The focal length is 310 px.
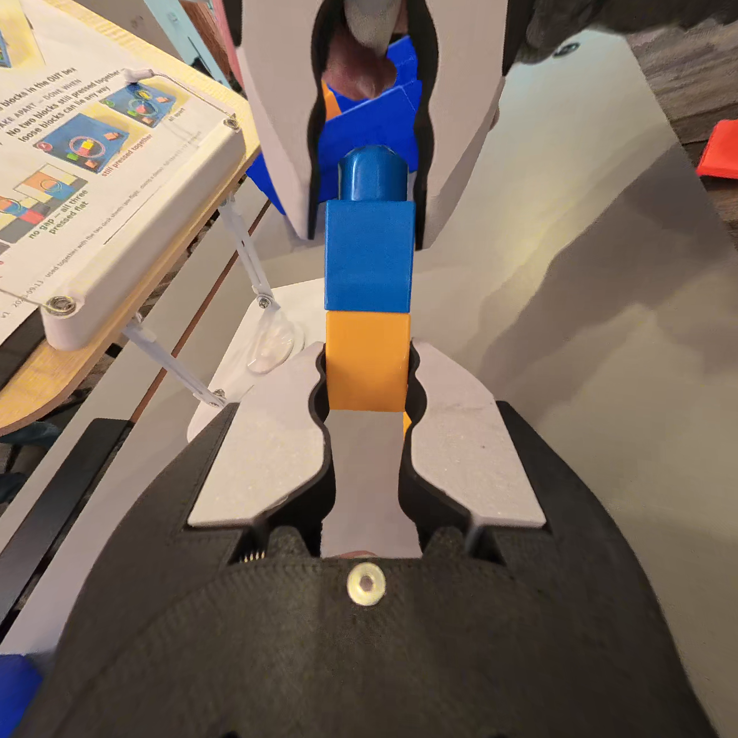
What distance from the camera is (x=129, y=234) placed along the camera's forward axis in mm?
178

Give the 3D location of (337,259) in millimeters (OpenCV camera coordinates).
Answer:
(-11, -39, 109)

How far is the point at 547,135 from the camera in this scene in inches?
14.44

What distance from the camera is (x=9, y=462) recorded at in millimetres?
2093

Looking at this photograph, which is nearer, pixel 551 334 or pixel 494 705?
pixel 494 705

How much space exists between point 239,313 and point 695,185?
1.610 ft

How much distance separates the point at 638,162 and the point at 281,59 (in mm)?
350

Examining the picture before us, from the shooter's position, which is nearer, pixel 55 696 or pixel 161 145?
pixel 55 696

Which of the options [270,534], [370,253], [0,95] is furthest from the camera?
[0,95]

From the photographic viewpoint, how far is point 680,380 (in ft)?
0.602

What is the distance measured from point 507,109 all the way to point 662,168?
0.258m

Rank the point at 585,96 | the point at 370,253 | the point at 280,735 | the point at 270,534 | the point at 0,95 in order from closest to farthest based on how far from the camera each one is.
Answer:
the point at 280,735 → the point at 270,534 → the point at 370,253 → the point at 0,95 → the point at 585,96

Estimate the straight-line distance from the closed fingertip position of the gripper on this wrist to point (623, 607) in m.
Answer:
0.113

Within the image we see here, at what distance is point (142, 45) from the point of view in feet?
0.878

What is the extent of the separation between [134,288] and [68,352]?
50mm

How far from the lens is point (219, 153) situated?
0.750 ft

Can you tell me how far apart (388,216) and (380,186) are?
11 mm

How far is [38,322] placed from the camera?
16.2cm

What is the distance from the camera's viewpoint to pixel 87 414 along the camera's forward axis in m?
0.464

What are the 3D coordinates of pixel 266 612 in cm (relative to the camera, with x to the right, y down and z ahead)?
(-1.5, 3.6, 4.6)

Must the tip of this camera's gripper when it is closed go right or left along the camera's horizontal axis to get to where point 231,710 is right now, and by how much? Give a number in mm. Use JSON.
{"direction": "left", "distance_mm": 17}

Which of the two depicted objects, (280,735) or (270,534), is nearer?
(280,735)

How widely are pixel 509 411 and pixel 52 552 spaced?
19.64 inches

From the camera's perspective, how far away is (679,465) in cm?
16.4

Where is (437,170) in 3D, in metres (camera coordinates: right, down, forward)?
(0.023, -0.068, 0.105)

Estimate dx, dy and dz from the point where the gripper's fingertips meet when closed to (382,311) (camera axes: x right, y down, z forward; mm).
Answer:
(5, -11, -31)

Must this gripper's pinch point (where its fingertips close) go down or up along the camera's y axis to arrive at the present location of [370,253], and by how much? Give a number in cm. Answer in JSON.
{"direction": "up", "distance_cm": 3.0}
